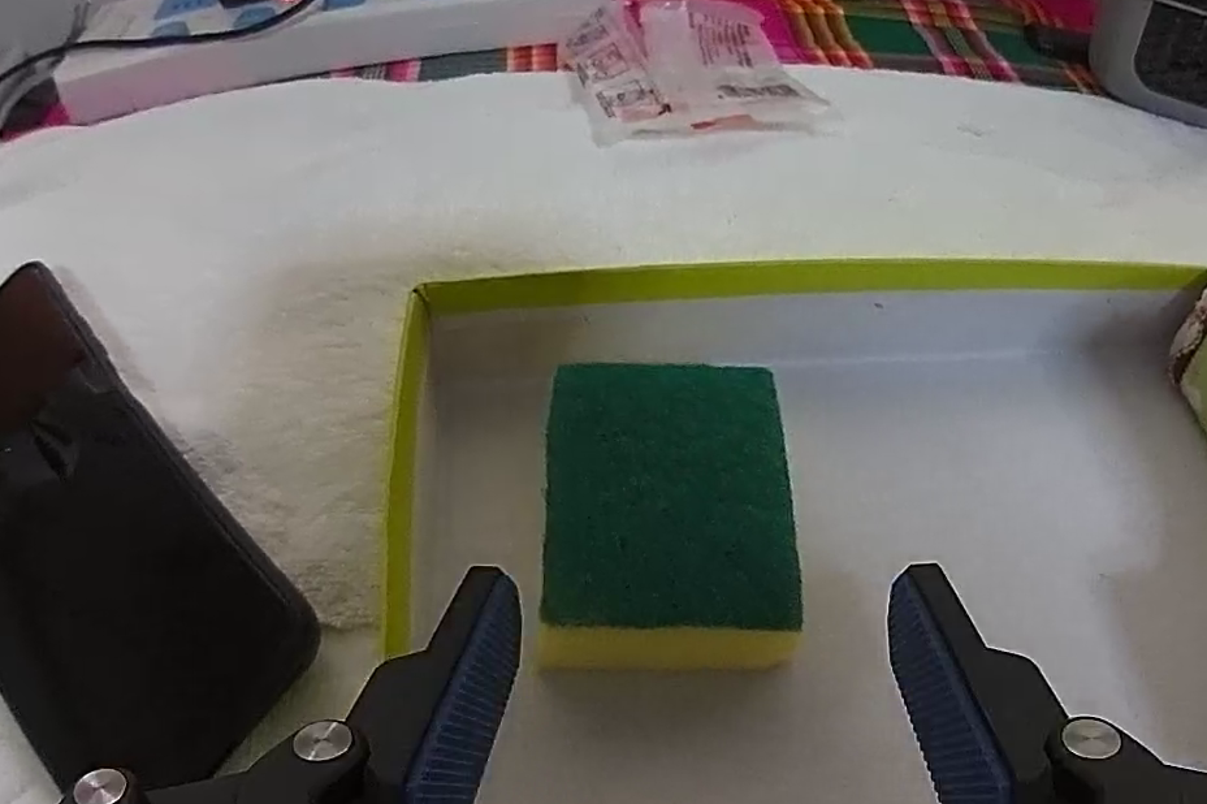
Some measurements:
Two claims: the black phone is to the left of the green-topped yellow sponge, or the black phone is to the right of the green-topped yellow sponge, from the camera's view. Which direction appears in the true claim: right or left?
Left.
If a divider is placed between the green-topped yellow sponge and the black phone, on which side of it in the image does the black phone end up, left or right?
Left.
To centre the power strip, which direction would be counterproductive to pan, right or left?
Right.
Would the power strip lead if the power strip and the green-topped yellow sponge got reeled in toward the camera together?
No.
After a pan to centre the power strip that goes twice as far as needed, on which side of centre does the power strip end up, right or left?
Right.
